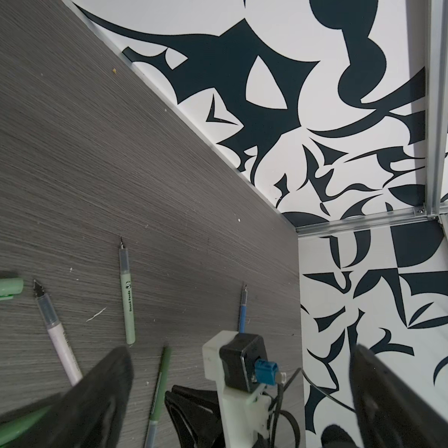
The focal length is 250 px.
The Euclidean distance from the gripper fingertips to the pale green pen at (125, 276) is 26.4 centimetres.
